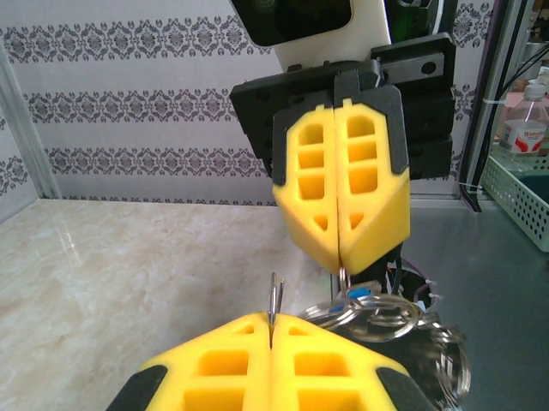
How much distance separates the camera from the surface at (476, 208)? Answer: That's 67.9 cm.
camera to the surface at (14, 323) distance pls Answer: 47.6 cm, roughly.
ok so the surface at (487, 304) and the surface at (116, 260), which one is further away from the camera in this shot Answer: I'd go with the surface at (116, 260).
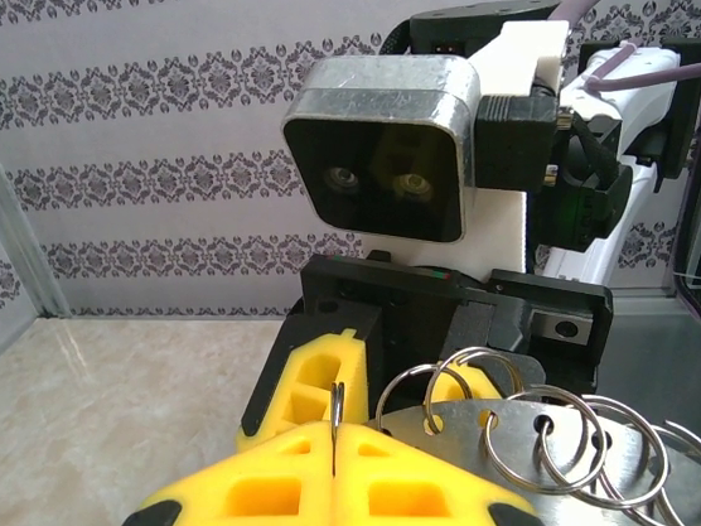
How much distance separates the camera from the surface at (503, 333)? Answer: That's 13.4 cm.
camera to the surface at (665, 77) distance pls Answer: 35.2 cm, roughly.
ok so the surface at (448, 324) and the surface at (13, 394), which one is further away from the camera in this shot Answer: I'd go with the surface at (13, 394).
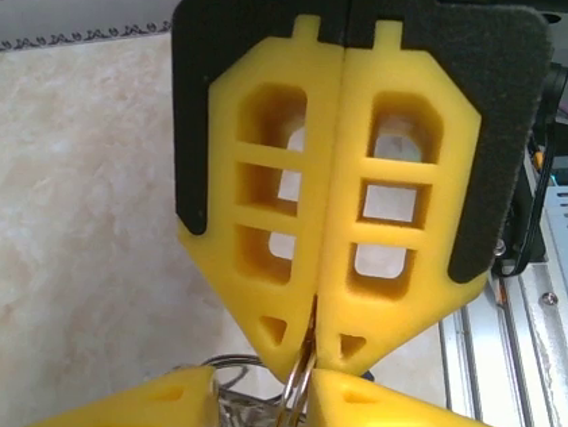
How much distance separates the camera from the surface at (69, 403)? Answer: That's 39.4 cm.
camera to the surface at (493, 280) distance pls Answer: 40.1 cm, roughly.
ok so the surface at (27, 283) and the surface at (346, 127), which one is further away from the camera in this shot Answer: I'd go with the surface at (27, 283).
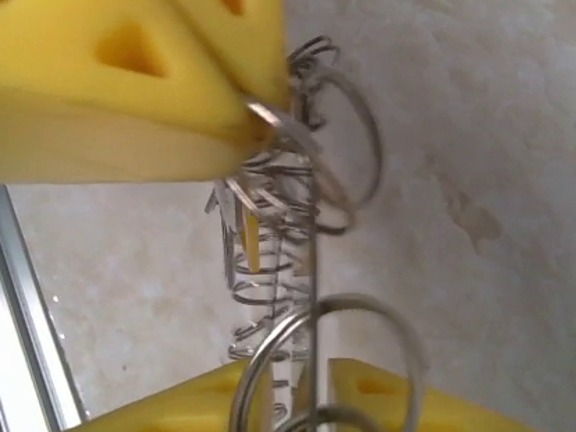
How much distance separates the camera from the surface at (230, 279)? Answer: That's 35.2 cm.
camera to the surface at (372, 265) distance pls Answer: 36.4 cm, roughly.
